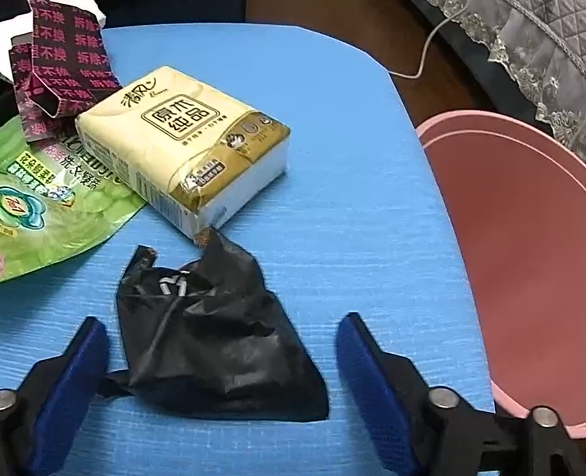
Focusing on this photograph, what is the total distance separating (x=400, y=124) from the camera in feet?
0.639

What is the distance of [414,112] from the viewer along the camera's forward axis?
2.372ft

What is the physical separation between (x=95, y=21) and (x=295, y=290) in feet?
0.590

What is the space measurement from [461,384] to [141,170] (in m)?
0.136

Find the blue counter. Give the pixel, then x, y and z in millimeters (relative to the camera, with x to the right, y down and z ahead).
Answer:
[348,115], at (30, -62, 192)

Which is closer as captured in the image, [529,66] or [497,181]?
[497,181]

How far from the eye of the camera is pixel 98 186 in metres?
0.146

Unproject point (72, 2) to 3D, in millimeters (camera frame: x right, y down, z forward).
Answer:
(-127, -144, 174)

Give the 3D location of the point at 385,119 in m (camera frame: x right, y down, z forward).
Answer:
(0.051, -0.062, 0.195)

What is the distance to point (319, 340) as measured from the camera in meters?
0.124

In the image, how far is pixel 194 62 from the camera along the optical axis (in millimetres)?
203

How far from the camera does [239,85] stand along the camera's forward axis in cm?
19.5

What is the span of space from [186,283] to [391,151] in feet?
0.394

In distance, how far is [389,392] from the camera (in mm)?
81

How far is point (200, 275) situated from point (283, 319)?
0.028 meters

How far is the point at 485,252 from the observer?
1.222 feet

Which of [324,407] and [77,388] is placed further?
[324,407]

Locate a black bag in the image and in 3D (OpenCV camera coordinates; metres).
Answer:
(215, 336), at (-0.021, 0.028, 0.104)
